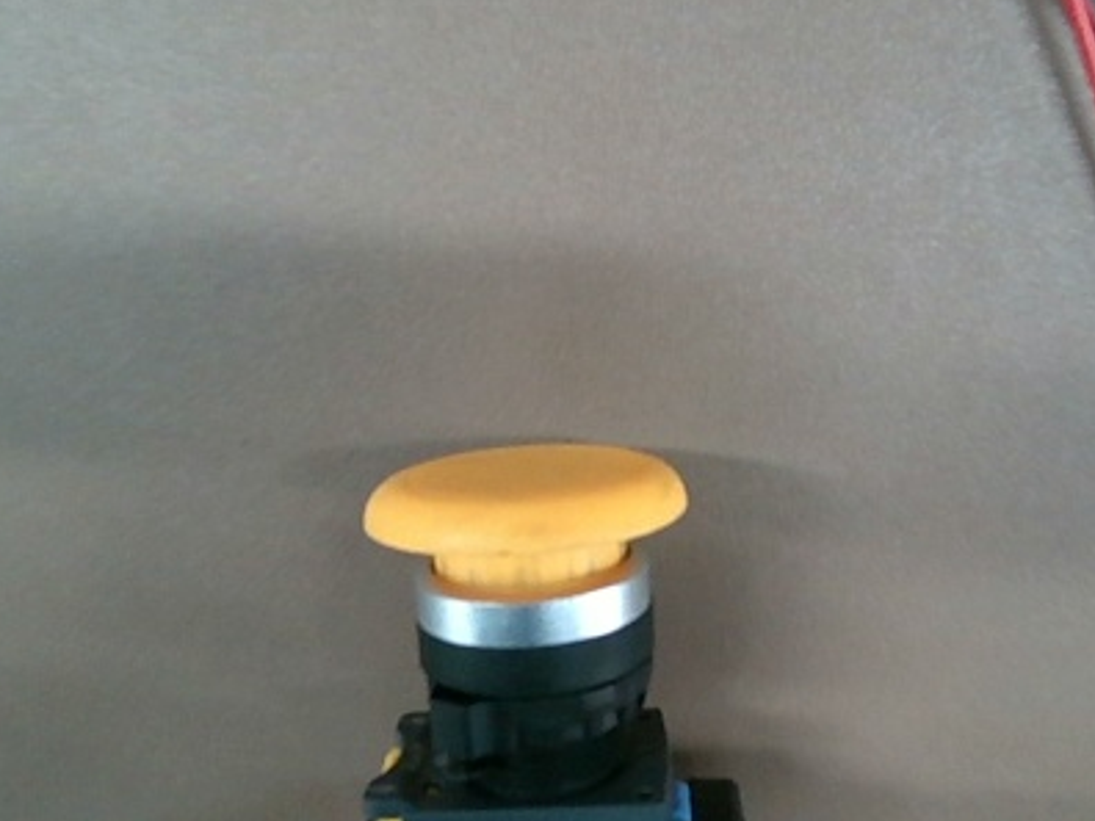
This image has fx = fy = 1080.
Prompt: Longest visible extent of the yellow-capped button, in centimetres?
Response: 3.7

Prompt: Let me know the depth of the yellow-capped button. (in centimetres)
Response: 12.1

